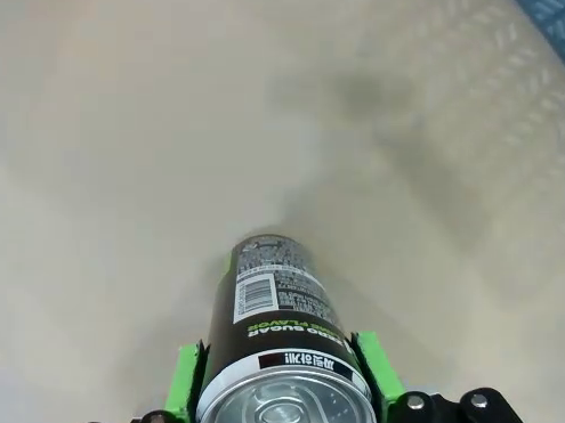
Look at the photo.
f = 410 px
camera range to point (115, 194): 24.9 centimeters
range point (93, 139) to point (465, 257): 24.8 centimeters
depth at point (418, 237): 24.0 centimeters
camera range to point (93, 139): 24.6 centimeters
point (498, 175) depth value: 23.3 centimeters
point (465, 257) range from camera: 23.9 centimeters
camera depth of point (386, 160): 23.7 centimeters
